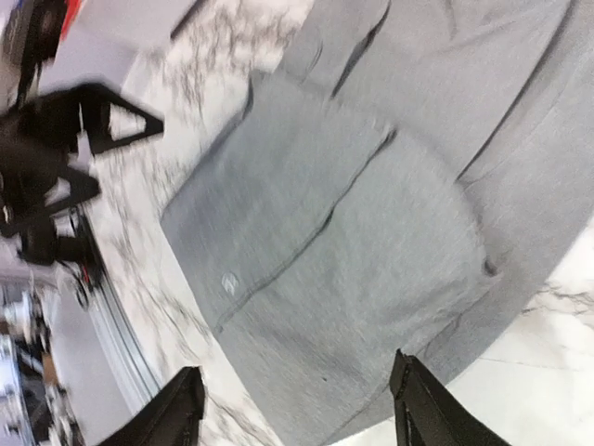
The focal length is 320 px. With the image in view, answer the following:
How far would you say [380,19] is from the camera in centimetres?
21.6

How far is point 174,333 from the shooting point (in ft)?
1.06

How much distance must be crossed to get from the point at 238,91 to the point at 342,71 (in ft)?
0.40

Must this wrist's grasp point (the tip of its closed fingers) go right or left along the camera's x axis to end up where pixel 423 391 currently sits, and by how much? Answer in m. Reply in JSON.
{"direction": "right", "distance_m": 0.035}

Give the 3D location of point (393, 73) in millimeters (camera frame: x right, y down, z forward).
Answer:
(74, -106, 205)

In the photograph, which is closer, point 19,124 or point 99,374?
point 19,124

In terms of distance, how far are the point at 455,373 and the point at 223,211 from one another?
0.22 m

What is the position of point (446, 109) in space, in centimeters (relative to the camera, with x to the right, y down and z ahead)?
(10.1, -7.2, 18.0)

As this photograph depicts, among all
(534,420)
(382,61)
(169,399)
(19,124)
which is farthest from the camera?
(382,61)

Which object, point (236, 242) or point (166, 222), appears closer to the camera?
point (236, 242)

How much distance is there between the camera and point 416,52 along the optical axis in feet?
0.64

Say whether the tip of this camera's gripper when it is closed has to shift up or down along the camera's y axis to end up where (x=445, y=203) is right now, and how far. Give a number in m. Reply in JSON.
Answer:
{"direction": "up", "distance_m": 0.061}

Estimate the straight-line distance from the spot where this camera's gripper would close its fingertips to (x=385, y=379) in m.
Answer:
0.10

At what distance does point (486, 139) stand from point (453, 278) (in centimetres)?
8.6

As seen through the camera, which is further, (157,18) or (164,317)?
(157,18)

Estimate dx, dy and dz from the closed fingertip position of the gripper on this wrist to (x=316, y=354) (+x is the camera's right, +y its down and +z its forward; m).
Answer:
(0.016, 0.034, 0.101)

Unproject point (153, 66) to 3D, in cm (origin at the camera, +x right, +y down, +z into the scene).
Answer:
(-23.4, -26.6, 47.4)

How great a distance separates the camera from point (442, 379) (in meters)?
0.16

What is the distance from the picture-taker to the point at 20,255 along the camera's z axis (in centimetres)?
39.9

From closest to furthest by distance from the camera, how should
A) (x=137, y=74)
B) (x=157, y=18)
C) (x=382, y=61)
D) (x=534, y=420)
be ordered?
(x=534, y=420), (x=382, y=61), (x=157, y=18), (x=137, y=74)

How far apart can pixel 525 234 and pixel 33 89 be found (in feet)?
1.08

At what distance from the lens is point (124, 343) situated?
0.40 meters

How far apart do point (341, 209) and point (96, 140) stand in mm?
200

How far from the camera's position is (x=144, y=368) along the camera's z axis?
14.28 inches

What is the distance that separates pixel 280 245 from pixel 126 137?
0.478ft

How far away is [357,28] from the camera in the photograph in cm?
22.8

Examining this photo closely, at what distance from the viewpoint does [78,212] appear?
0.59 m
